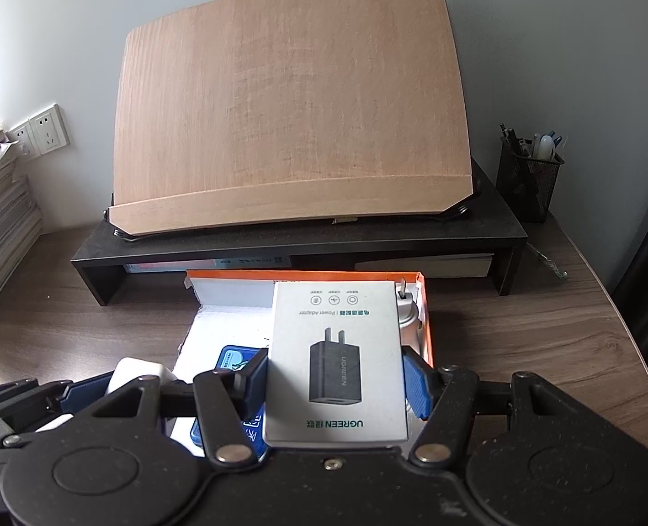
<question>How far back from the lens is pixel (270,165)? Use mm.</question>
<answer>It's about 316 mm away.</answer>
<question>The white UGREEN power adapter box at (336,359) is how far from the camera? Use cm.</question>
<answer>Depth: 12.4 cm.</answer>
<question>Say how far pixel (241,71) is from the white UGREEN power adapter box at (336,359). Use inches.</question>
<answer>Best guess: 12.3 in.</answer>
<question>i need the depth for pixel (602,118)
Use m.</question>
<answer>Maybe 0.365 m.</answer>
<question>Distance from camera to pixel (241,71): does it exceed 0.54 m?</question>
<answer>Nope.</answer>
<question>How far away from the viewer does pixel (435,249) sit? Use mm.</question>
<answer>The depth is 287 mm.</answer>
